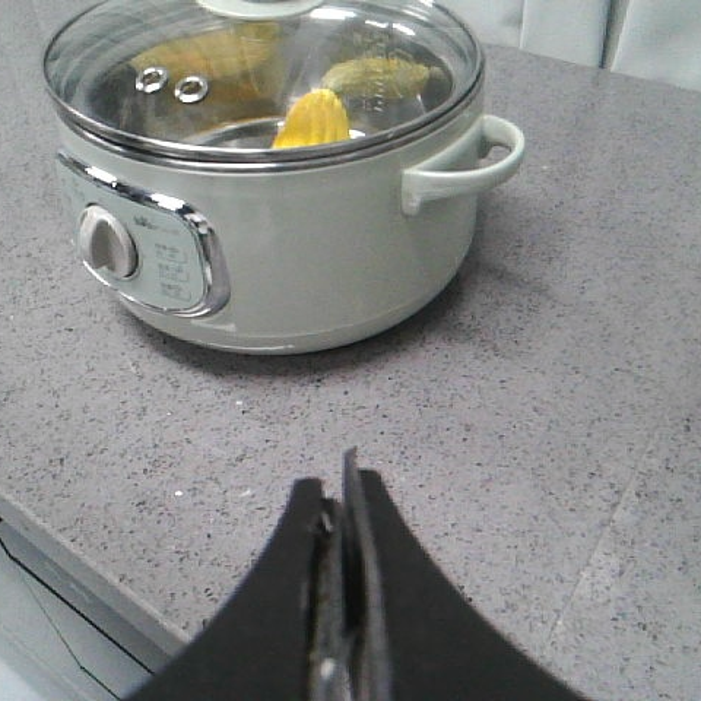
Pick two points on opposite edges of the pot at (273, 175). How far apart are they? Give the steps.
Real size ≈ 22.9 cm
Edge pixels: (59, 176), (510, 176)
Apparent size = 510 - 59 = 451 px
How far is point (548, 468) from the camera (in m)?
0.360
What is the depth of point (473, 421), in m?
0.384
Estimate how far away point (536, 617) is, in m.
0.306
